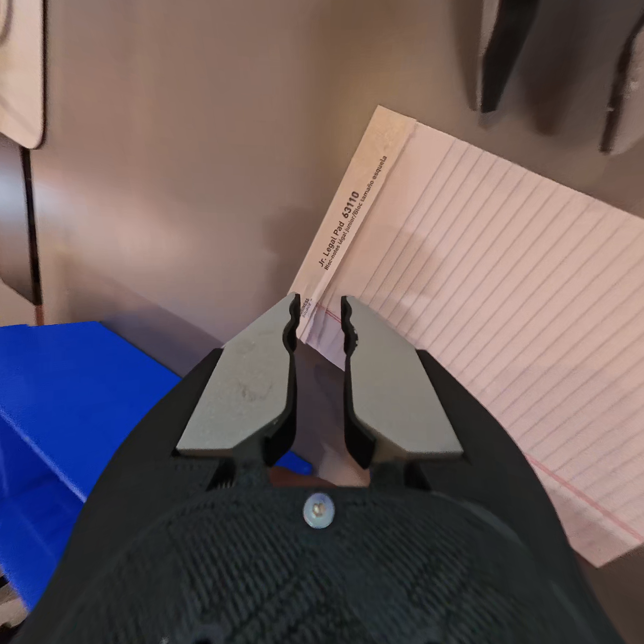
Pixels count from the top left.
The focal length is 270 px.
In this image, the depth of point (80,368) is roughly 20.4 cm.
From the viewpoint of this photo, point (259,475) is 5.8 cm away.
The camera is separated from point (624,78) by 6.7 cm.
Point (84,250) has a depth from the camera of 26.5 cm.
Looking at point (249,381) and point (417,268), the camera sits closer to point (249,381).
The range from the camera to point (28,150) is 27.6 cm.
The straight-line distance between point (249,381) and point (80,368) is 20.2 cm.
